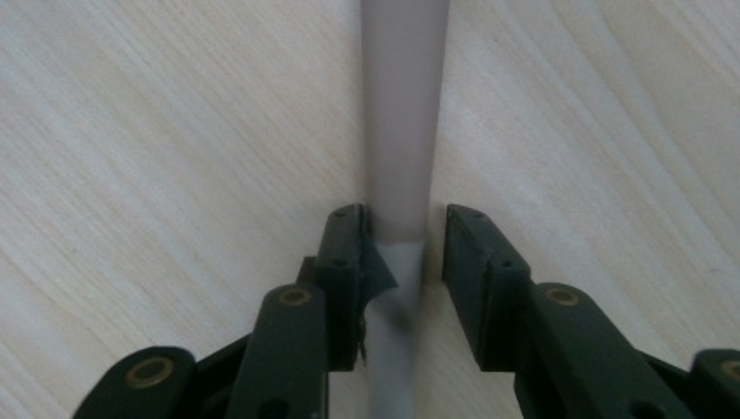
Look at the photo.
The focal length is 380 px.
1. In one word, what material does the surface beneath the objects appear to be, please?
Wood
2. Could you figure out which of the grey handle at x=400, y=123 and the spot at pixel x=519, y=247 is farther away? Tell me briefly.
The spot at pixel x=519, y=247, it's more distant.
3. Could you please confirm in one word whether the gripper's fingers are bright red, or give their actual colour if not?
Black
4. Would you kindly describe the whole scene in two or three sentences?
Two dark gripper fingers reach in from the bottom of the view, one on either side of a long, smooth rod. The rod is a dull greyish-brown in its upper part and a lighter grey lower down. It lies against a pale surface with a visible wood grain.
